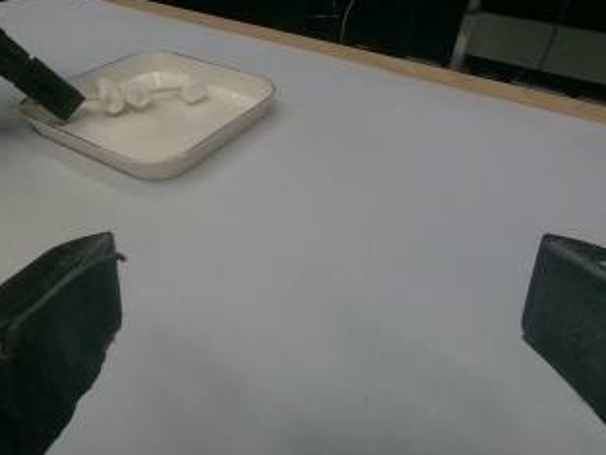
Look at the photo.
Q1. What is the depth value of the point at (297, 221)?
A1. about 24.3 cm

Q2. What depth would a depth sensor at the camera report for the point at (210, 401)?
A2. about 16.0 cm

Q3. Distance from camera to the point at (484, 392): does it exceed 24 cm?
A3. no

